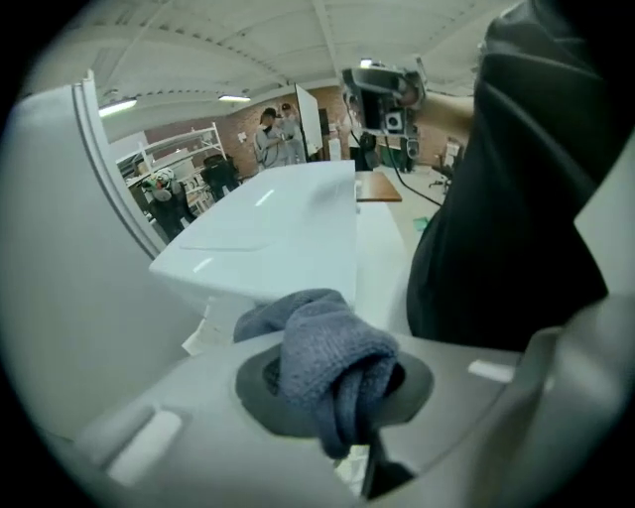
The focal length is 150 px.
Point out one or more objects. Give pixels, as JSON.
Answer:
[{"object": "cloth", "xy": [329, 349]}]

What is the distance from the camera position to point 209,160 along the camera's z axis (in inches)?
60.98

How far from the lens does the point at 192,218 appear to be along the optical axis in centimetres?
138.7

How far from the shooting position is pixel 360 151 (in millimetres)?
1746

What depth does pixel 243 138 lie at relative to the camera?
140.48 inches
